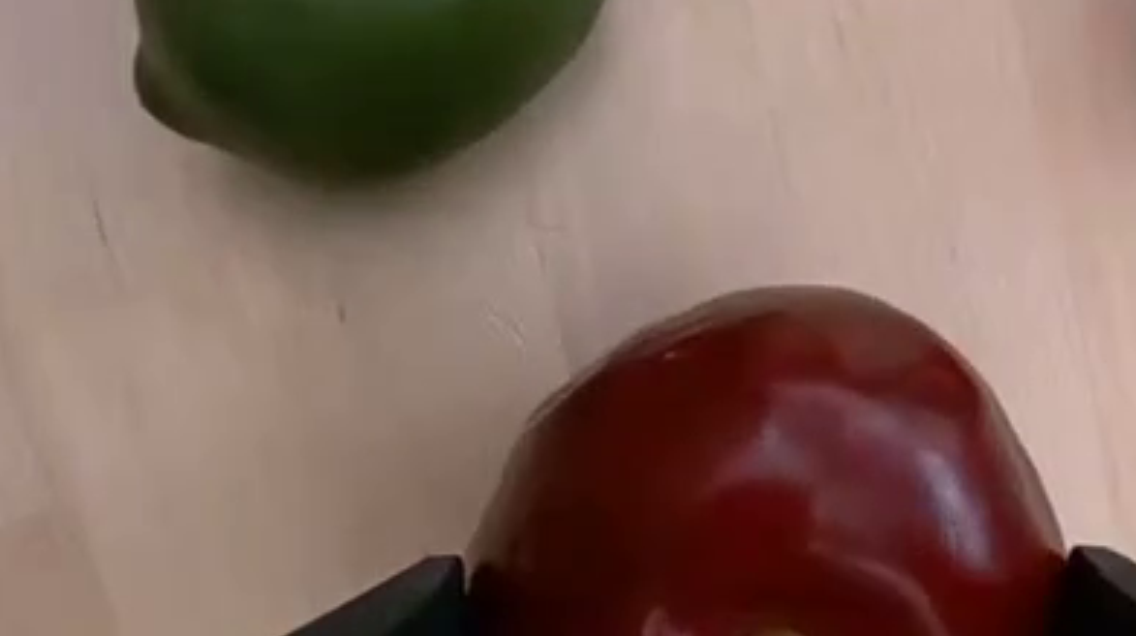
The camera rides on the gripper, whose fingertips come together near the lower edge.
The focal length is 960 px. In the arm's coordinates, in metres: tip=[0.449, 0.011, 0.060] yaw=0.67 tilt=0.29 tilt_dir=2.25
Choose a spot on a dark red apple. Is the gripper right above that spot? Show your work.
Dark red apple: at (751, 503)
Spot straight below the gripper: (756, 607)
Error right in the picture ≈ -0.002 m
Error up in the picture ≈ 0.015 m
Picture right, in the arm's axes = (cos(yaw), sin(yaw)) = (cos(0.67), sin(0.67)) = (0.784, 0.621)
Picture up, in the arm's axes = (-sin(yaw), cos(yaw)) = (-0.621, 0.784)
Move = error right × picture right + error up × picture up = -0.002 × (0.784, 0.621) + 0.015 × (-0.621, 0.784) = (-0.011, 0.011) m
New position = tip + move = (0.449, 0.011) + (-0.011, 0.011) = (0.438, 0.022) m
Distance to move = √((-0.011)² + 0.011²) = 0.016 m
Lined up (within 0.02 m)? 0.016 < 0.02, so yes
